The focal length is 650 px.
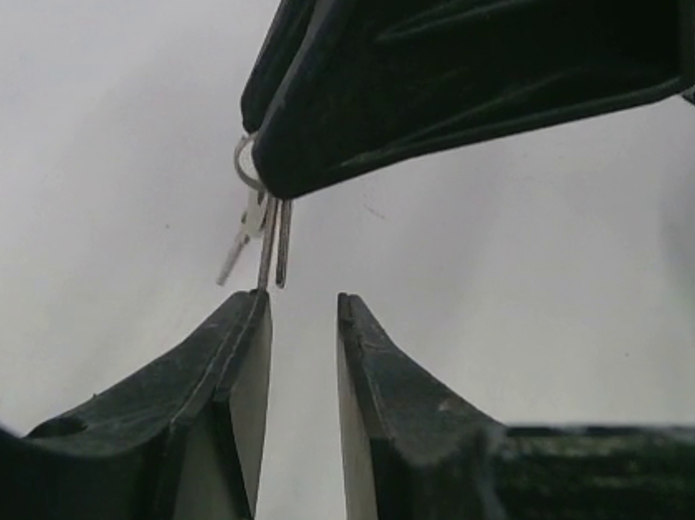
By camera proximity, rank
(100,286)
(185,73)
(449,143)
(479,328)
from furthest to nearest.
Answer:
(185,73) → (479,328) → (100,286) → (449,143)

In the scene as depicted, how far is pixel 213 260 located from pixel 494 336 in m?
0.149

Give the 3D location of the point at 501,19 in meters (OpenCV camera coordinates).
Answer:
(0.027, -0.042, 0.112)

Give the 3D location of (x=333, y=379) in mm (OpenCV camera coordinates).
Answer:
(-7, 54, 296)

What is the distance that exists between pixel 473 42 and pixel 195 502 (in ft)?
0.287

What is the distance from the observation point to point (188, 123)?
13.78 inches

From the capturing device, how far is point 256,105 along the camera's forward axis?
0.466 ft

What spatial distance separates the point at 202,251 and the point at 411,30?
0.216 m

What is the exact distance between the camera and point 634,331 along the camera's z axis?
38.0cm

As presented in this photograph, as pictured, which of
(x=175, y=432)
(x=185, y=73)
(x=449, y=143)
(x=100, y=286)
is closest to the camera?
(x=175, y=432)

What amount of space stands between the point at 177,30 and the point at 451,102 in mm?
315

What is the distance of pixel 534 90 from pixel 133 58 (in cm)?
30.1

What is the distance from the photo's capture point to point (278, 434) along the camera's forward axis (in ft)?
0.897

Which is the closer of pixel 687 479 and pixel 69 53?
pixel 687 479

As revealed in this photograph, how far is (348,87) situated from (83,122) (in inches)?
9.99

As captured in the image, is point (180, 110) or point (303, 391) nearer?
point (303, 391)

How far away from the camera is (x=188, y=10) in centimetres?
40.3

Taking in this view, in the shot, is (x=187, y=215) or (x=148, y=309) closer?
(x=148, y=309)

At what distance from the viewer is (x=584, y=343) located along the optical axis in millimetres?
361

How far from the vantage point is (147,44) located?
37.4 cm

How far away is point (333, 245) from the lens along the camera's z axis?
0.339 m

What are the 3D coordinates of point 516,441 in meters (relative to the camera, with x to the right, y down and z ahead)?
(0.009, 0.009, 0.035)

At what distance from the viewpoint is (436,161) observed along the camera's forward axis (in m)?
0.403
